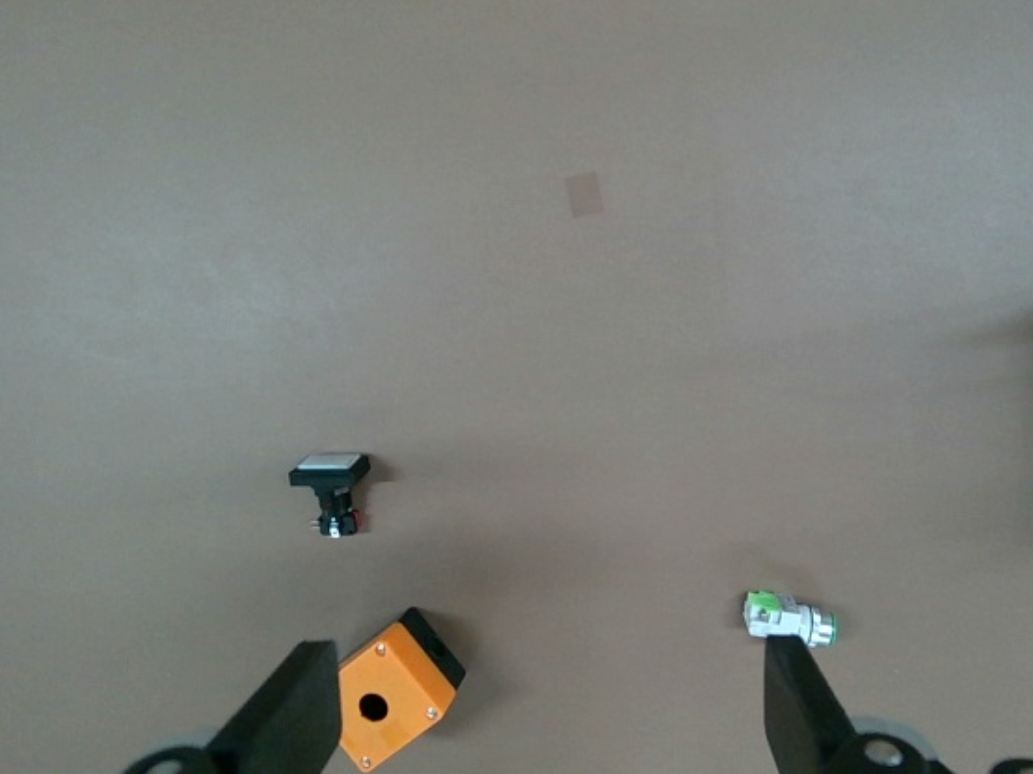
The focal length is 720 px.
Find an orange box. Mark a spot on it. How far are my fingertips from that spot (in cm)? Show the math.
Where the fingertips would meet: pixel (556, 654), depth ≈ 16.4 cm
Orange box: pixel (395, 689), depth ≈ 50.6 cm
Forward = object depth - fingertip depth = 50.6 - 16.4 = 34.2 cm
Right of the fingertips ≈ -13.5 cm
Down from the fingertips ≈ 15.5 cm
Total distance = √(forward² + right² + down²) = √(34.2² + (-13.5)² + 15.5²) = 39.9 cm
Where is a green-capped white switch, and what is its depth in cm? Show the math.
Position in the image: (790, 620)
Edge pixels: (744, 611), (835, 627)
Apparent size = √((835 - 744)² + (627 - 611)²) = 92 px
True size ≈ 6.6 cm
Depth = focal length × true size / apparent size = 720 × 6.6 / 92 = 51.7 cm
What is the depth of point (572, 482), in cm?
54.6
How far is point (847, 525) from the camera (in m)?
0.532
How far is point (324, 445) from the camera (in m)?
0.560
